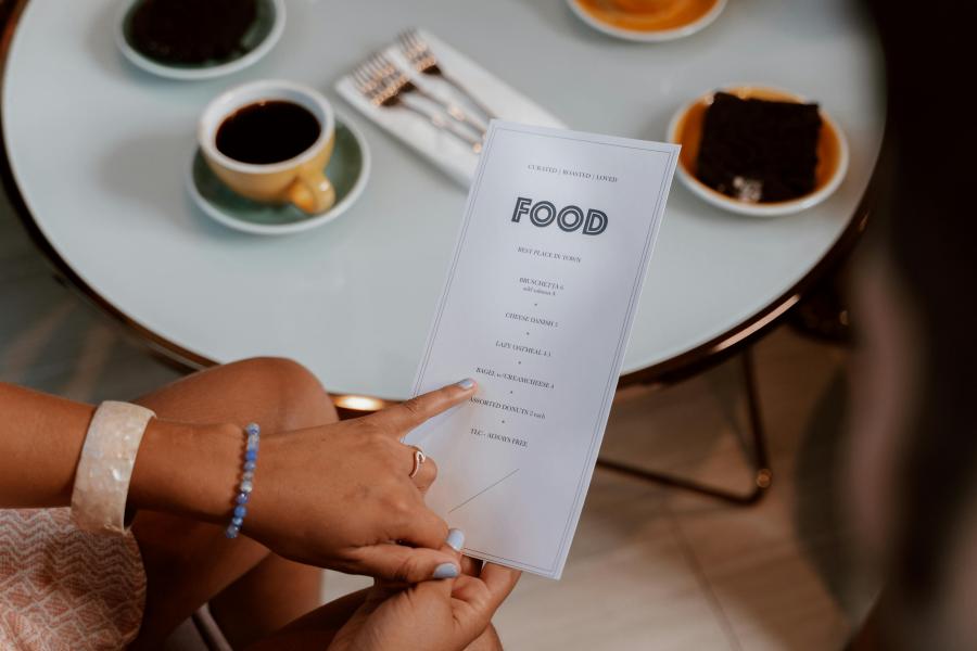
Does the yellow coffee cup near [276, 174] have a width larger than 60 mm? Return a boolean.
true
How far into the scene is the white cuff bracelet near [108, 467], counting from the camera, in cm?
71.7
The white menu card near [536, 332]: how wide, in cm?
10.0
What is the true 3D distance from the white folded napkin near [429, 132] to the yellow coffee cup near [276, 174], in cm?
10.8
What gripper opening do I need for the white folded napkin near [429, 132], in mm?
78
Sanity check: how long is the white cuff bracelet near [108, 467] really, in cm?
6.7
